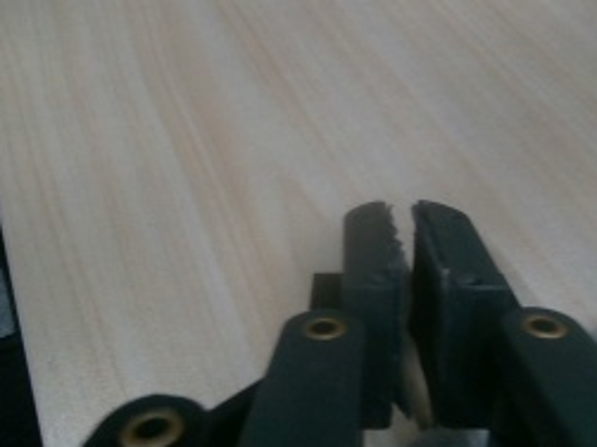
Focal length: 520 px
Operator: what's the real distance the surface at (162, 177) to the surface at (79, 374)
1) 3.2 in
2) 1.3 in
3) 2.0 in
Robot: 3)
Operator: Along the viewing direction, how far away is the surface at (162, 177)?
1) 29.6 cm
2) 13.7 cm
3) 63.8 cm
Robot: 2)
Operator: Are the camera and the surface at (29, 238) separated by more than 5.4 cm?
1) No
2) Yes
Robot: 2)
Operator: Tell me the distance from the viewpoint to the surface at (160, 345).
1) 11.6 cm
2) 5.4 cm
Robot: 1)
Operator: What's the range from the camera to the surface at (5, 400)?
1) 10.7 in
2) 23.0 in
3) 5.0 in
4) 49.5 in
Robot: 1)
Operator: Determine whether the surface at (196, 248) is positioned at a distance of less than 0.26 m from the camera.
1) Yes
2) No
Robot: 1)
